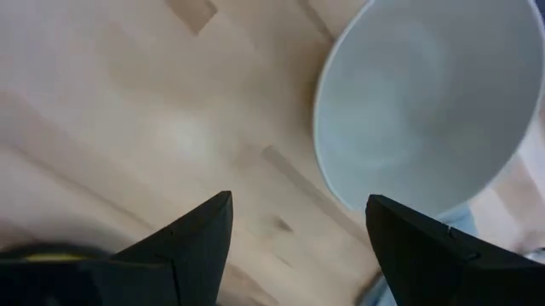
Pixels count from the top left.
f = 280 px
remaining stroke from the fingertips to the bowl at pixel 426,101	20 centimetres.
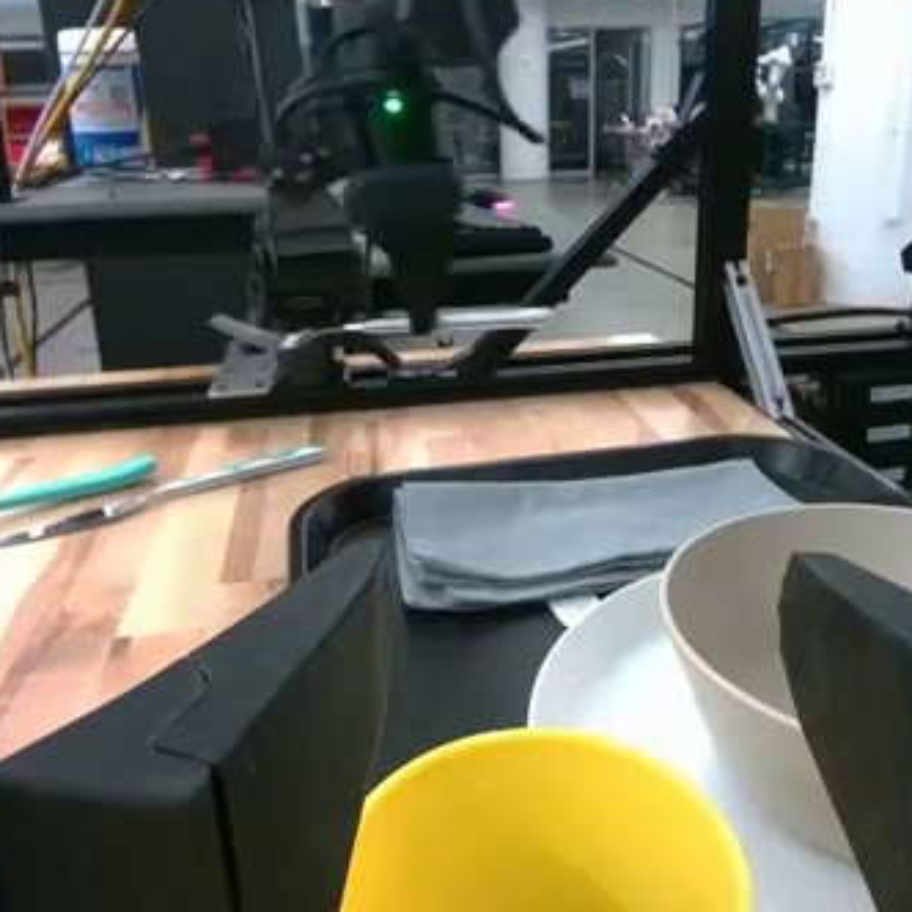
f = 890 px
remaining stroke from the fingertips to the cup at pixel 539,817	9 centimetres.
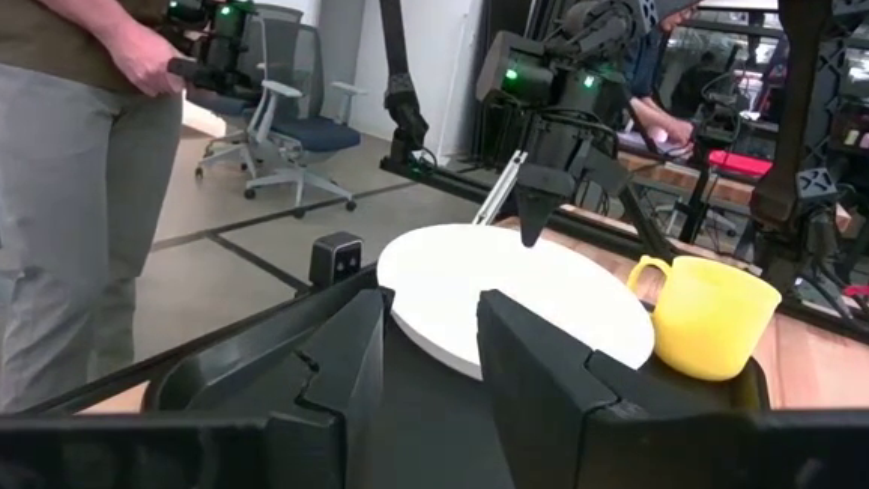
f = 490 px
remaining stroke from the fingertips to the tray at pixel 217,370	19 centimetres.
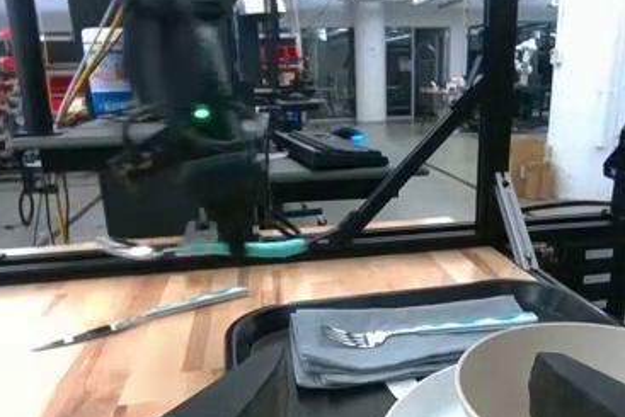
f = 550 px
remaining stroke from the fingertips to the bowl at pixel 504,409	23 centimetres.
